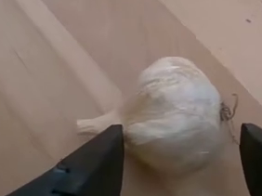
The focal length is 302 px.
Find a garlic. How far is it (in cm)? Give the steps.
Position in the image: (175, 115)
Edges: (129, 152), (215, 86)
Apparent span = sqrt((215 - 129)**2 + (152 - 86)**2) = 108 px
True span ~ 4.6 cm
Depth = focal length * true span / apparent span = 302 * 4.6 / 108 = 12.9 cm
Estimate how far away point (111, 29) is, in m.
0.160
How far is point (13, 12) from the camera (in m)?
0.164
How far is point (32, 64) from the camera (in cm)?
15.7
